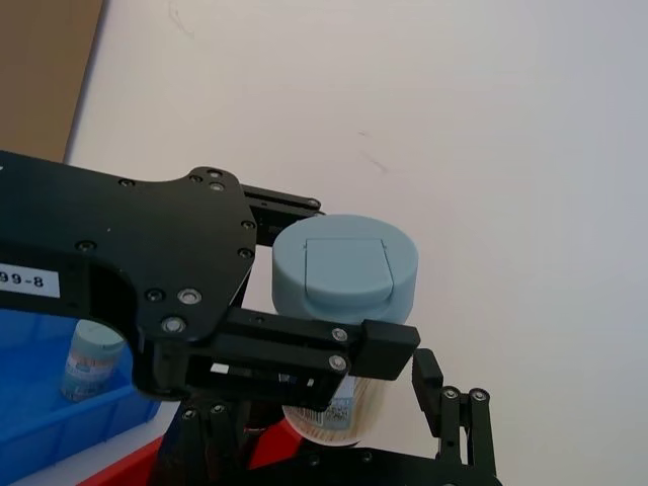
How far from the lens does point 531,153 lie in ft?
1.248

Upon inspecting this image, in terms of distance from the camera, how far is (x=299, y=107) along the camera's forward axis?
1.659ft

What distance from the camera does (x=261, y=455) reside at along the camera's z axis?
0.431 m

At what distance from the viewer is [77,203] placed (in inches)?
5.25

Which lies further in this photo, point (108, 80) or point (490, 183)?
point (108, 80)

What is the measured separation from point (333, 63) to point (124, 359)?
435 mm

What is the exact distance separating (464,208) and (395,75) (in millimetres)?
167

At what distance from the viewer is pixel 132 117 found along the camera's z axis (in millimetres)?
663

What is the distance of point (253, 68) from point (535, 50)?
0.341 m

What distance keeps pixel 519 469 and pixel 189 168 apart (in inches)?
22.26

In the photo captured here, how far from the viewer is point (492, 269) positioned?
0.403 metres

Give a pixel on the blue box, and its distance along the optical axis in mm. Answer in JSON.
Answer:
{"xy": [61, 415], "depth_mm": 327}

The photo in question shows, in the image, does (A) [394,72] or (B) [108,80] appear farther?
(B) [108,80]

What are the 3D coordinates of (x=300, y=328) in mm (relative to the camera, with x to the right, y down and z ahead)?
(-6, 23, 106)

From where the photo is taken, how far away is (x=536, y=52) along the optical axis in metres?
0.373

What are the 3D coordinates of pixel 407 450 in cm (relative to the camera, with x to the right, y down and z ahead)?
(9.9, 23.9, 45.8)

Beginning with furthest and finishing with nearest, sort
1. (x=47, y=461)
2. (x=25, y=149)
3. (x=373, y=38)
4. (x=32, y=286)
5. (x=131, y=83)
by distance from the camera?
(x=131, y=83) → (x=25, y=149) → (x=373, y=38) → (x=47, y=461) → (x=32, y=286)

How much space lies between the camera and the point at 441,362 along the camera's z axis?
43.3cm
